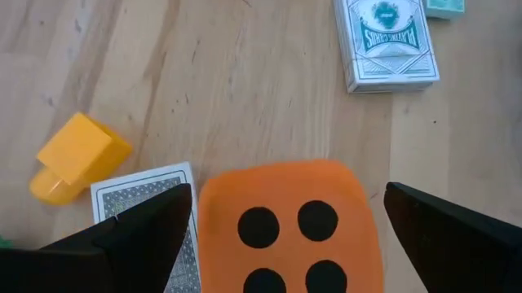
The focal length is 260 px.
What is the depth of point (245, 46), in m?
0.216
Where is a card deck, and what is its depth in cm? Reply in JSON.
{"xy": [127, 196], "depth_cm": 16.8}
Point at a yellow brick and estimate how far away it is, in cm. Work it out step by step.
Location: (75, 155)
Endpoints: (50, 138), (94, 182)
Span in the image = sqrt((94 - 50)^2 + (182 - 138)^2) = 62 px
Real span: about 3.7 cm
Depth = focal length * real span / span in the image = 260 * 3.7 / 62 = 15.5 cm
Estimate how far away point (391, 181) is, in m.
0.197
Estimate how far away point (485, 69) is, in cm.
22.1
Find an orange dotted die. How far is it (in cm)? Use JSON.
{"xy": [290, 224], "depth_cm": 10.9}
